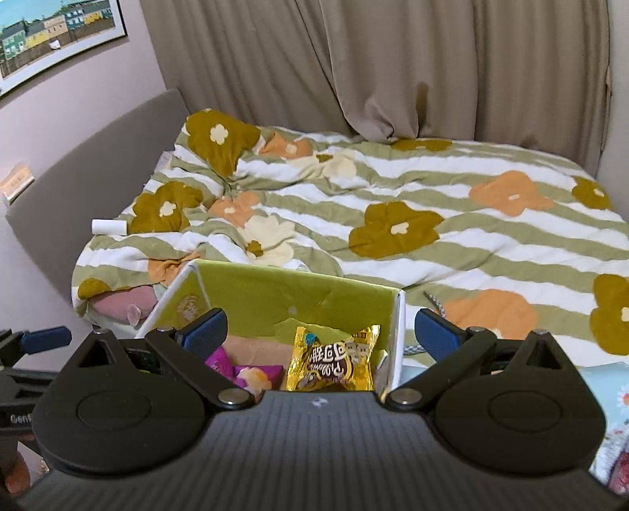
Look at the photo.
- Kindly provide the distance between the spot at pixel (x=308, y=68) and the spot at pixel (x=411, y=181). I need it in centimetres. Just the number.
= 69
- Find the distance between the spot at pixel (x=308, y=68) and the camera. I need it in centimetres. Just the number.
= 111
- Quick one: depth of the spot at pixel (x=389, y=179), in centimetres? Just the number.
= 94
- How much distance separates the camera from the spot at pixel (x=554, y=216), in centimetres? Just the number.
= 66
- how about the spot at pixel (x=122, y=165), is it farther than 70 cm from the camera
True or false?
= true
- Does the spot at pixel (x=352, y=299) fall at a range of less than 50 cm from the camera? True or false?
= true
